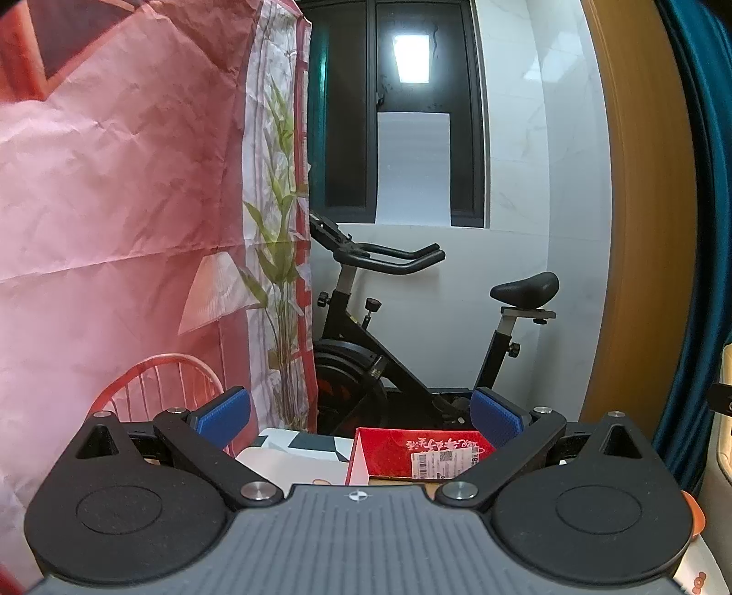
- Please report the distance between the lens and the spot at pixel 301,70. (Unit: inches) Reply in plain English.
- Relative to the camera, the spot at pixel 301,70 sits at a depth of 33.6 in.
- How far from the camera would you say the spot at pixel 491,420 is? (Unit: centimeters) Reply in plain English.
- From the viewpoint of this photo, the spot at pixel 491,420 is 11.3 cm away.
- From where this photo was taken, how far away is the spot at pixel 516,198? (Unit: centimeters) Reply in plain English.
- From where the picture was taken, the spot at pixel 516,198 is about 126.3 cm away.
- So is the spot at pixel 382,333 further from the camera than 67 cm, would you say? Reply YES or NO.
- YES
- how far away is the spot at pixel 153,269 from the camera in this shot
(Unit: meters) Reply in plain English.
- Looking through the camera, the spot at pixel 153,269 is about 0.416 m away.
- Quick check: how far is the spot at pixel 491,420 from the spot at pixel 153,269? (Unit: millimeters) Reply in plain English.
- Taking depth into account, the spot at pixel 491,420 and the spot at pixel 153,269 are 463 mm apart.
